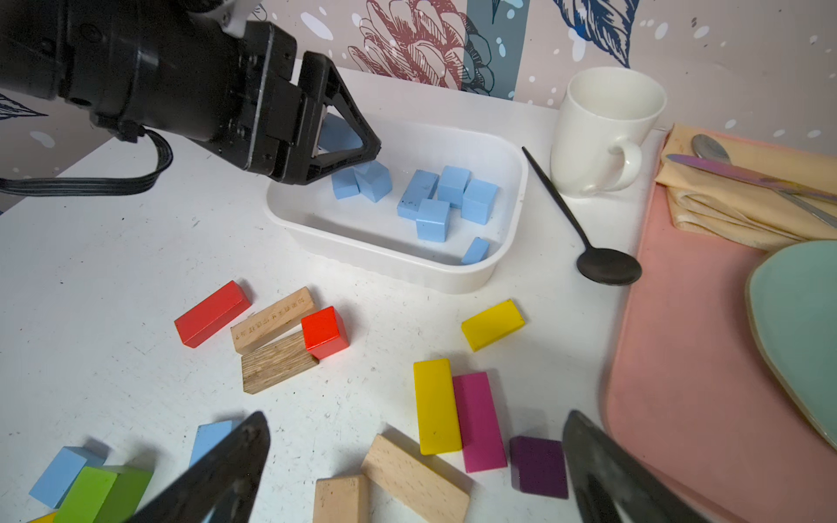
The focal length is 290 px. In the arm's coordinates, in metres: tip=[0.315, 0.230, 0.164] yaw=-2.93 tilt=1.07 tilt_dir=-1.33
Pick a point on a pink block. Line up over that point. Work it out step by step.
Pink block: pixel (484, 453)
Going straight down, the gripper lands at: (428, 453)
Error right in the image ≈ 0.039 m
Error up in the image ≈ 0.001 m
Image right, in the arm's axes = (cos(yaw), sin(yaw)) = (cos(-2.93), sin(-2.93)) = (-0.978, -0.210)
Image up, in the arm's axes = (-sin(yaw), cos(yaw)) = (0.210, -0.978)
Move = error right × image right + error up × image up = 0.039 × (-0.978, -0.210) + 0.001 × (0.210, -0.978) = (-0.038, -0.009) m
Goal = tip + move = (0.315, 0.230) + (-0.038, -0.009) = (0.277, 0.221) m
Length of the move = √((-0.038)² + (-0.009)²) = 0.039 m
Lined up before moving (within 0.02 m)? 0.039 ≥ 0.02, so no
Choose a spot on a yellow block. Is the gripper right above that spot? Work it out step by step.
Yellow block: pixel (440, 438)
Going straight down, the gripper lands at: (428, 453)
Error right in the image ≈ 0.008 m
Error up in the image ≈ 0.009 m
Image right, in the arm's axes = (cos(yaw), sin(yaw)) = (cos(-2.93), sin(-2.93)) = (-0.978, -0.210)
Image up, in the arm's axes = (-sin(yaw), cos(yaw)) = (0.210, -0.978)
Move = error right × image right + error up × image up = 0.008 × (-0.978, -0.210) + 0.009 × (0.210, -0.978) = (-0.006, -0.010) m
Goal = tip + move = (0.315, 0.230) + (-0.006, -0.010) = (0.309, 0.220) m
Length of the move = √((-0.006)² + (-0.010)²) = 0.012 m
Lined up (within 0.02 m)? 0.012 < 0.02, so yes
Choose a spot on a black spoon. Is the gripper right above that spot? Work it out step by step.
Black spoon: pixel (606, 266)
Going straight down, the gripper lands at: (428, 453)
Error right in the image ≈ 0.165 m
Error up in the image ≈ 0.138 m
Image right, in the arm's axes = (cos(yaw), sin(yaw)) = (cos(-2.93), sin(-2.93)) = (-0.978, -0.210)
Image up, in the arm's axes = (-sin(yaw), cos(yaw)) = (0.210, -0.978)
Move = error right × image right + error up × image up = 0.165 × (-0.978, -0.210) + 0.138 × (0.210, -0.978) = (-0.132, -0.170) m
Goal = tip + move = (0.315, 0.230) + (-0.132, -0.170) = (0.183, 0.060) m
Length of the move = √((-0.132)² + (-0.170)²) = 0.215 m
Lined up (within 0.02 m)? 0.215 ≥ 0.02, so no
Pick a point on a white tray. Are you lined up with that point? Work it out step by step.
White tray: pixel (428, 147)
Going straight down, the gripper lands at: (428, 453)
Error right in the image ≈ 0.005 m
Error up in the image ≈ 0.280 m
Image right, in the arm's axes = (cos(yaw), sin(yaw)) = (cos(-2.93), sin(-2.93)) = (-0.978, -0.210)
Image up, in the arm's axes = (-sin(yaw), cos(yaw)) = (0.210, -0.978)
Move = error right × image right + error up × image up = 0.005 × (-0.978, -0.210) + 0.280 × (0.210, -0.978) = (0.054, -0.275) m
Goal = tip + move = (0.315, 0.230) + (0.054, -0.275) = (0.369, -0.045) m
Length of the move = √(0.054² + (-0.275)²) = 0.280 m
Lined up (within 0.02 m)? 0.280 ≥ 0.02, so no
